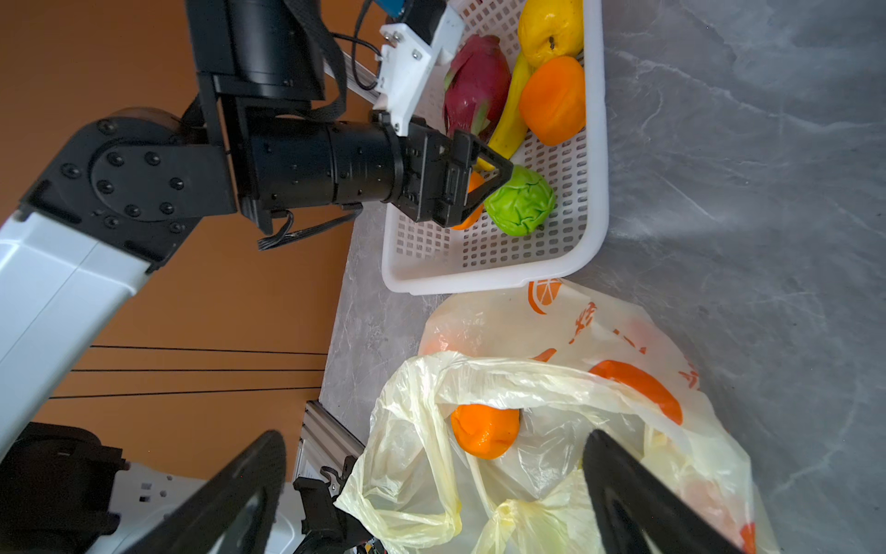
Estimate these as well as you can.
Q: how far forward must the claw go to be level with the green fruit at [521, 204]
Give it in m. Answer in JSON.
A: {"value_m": 0.238}
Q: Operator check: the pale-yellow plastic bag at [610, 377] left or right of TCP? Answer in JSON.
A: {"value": "right"}
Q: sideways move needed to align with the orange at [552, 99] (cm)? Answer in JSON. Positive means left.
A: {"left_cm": -12.5}
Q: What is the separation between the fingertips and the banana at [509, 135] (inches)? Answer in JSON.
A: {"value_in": 14.1}
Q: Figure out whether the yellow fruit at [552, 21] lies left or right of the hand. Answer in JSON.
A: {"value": "right"}
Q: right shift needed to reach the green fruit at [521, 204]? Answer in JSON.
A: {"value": true}
